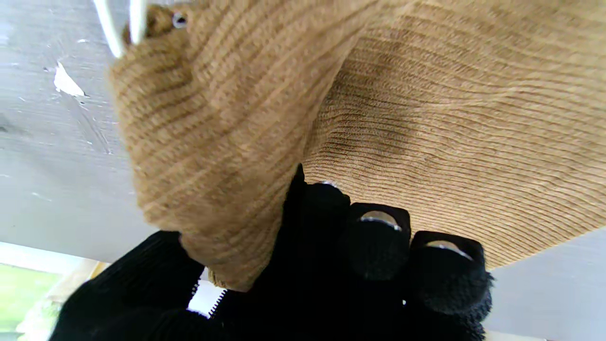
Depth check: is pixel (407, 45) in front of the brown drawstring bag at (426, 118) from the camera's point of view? Yes.
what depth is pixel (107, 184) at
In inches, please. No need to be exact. About 8 in.
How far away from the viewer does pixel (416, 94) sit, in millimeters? About 95 mm.
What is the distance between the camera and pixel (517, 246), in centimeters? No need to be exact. About 16 cm.
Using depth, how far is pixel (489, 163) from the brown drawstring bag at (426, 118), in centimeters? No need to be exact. About 4 cm.
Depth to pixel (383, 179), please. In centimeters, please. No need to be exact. About 14 cm.
